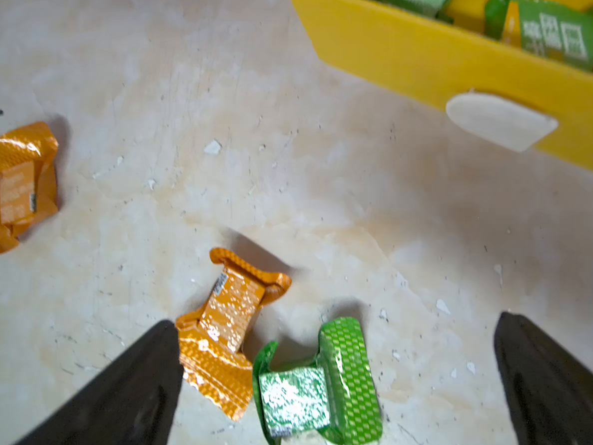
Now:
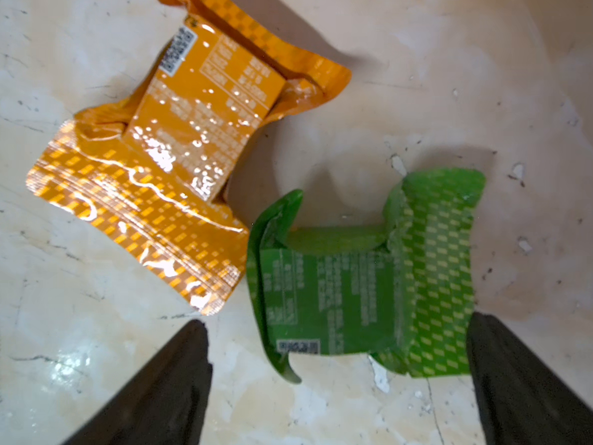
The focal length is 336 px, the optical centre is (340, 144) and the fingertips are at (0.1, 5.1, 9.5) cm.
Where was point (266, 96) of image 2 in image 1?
[257, 297]
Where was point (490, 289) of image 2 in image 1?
[384, 385]
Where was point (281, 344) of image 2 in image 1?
[272, 430]
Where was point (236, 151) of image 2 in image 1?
[245, 325]
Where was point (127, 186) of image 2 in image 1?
[197, 351]
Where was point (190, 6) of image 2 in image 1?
[225, 262]
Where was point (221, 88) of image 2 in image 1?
[238, 297]
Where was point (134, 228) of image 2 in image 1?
[200, 375]
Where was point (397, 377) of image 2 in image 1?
out of view
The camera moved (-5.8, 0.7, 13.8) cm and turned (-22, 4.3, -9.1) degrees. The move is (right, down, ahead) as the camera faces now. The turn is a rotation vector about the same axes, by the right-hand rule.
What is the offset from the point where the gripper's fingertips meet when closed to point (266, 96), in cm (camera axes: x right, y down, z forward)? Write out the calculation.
Same point in image 1: (257, 297)
Lens distortion: small, but non-square pixels can throw off triangulation
Depth: about 9.3 cm
Right of the camera = (x - centre x) * depth / focal length = (266 - 340) * 9.3 / 336 = -2.0 cm
Down from the camera = (y - centre y) * depth / focal length = (96 - 144) * 9.3 / 336 = -1.3 cm
Offset = (right, down, depth) - fingertips = (-2.0, -1.3, 9.3) - (0.1, 5.1, 9.5) = (-2.1, -6.4, -0.2) cm
Between the fingers? no
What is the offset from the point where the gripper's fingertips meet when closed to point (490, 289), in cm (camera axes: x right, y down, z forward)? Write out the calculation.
Same point in image 1: (384, 385)
Lens distortion: small
Corrected for the turn = (384, 385) rotated by (22, -4.3, 9.1) degrees = (330, 227)
Parallax in x = 330 - 490 = -160 px
Pixels from centre = 330 - 340 = -10 px
Depth = (focal length * move right - pixels from centre * move ahead) / parallax = (336 * (-5.8) - (-10) * 13.8) / (-160) = (-1948.8 - (-138)) / (-160) = -1810.8 / (-160) = 11.3 cm
Right of the camera: about 5.1 cm
Down from the camera: about 4.5 cm
Offset = (right, down, depth) - fingertips = (5.1, 4.5, 11.3) - (0.1, 5.1, 9.5) = (5.0, -0.6, 1.8) cm
Between the fingers? no
